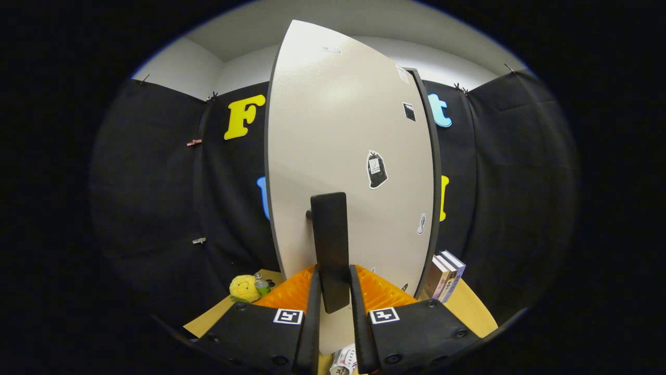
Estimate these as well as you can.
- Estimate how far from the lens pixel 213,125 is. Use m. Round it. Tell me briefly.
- In this image, the depth of pixel 213,125 is roughly 0.76 metres.
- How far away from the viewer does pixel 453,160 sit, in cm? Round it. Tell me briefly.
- In this image, the depth of pixel 453,160 is roughly 80 centimetres.
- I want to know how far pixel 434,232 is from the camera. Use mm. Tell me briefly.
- Measured from the camera, pixel 434,232 is 333 millimetres away.
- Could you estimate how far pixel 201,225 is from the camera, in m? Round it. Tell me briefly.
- Measured from the camera, pixel 201,225 is 0.76 metres away.
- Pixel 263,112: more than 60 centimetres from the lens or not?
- yes
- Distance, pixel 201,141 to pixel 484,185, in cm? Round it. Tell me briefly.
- The segment joining pixel 201,141 and pixel 484,185 has a length of 175 centimetres.
